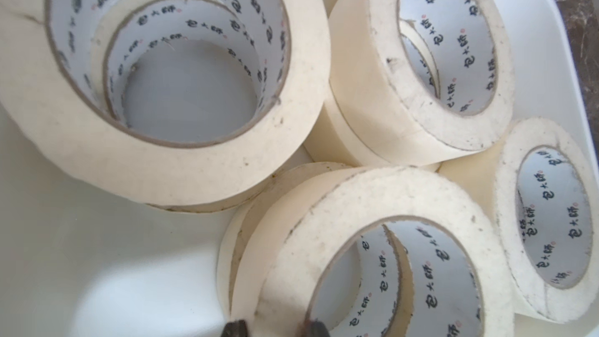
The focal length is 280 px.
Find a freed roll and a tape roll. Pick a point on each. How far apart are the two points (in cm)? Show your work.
Freed roll: pixel (403, 58), depth ≈ 13.7 cm
Tape roll: pixel (528, 179), depth ≈ 20.8 cm
Gap across the image ≈ 13.8 cm
Depth gap = 20.8 − 13.7 = 7.1 cm
Distance = √(gap across the image² + depth gap²) = √(13.8² + 7.1²) = 15.5 cm
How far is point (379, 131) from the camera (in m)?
0.154
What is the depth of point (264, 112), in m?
0.112
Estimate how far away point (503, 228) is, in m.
0.150
